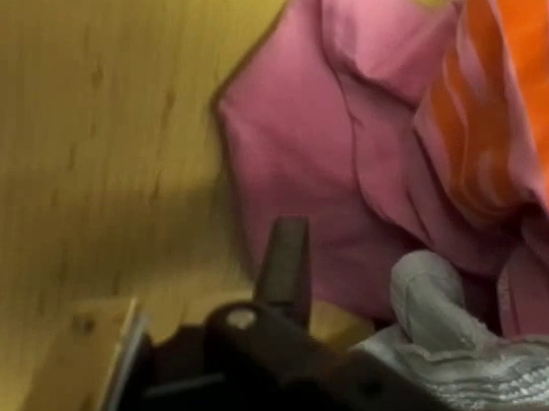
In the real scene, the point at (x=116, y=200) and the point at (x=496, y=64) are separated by 19.9 cm, point to point.
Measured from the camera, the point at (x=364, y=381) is 9.1 cm away.
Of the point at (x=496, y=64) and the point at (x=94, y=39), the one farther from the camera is the point at (x=94, y=39).
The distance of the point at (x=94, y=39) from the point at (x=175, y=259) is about 10.7 cm.
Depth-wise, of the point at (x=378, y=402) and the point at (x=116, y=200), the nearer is the point at (x=378, y=402).
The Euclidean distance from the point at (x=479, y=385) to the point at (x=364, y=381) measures 15.4 cm.
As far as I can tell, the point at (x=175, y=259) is 36.3 cm from the camera.
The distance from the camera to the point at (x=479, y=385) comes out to 23.1 cm.
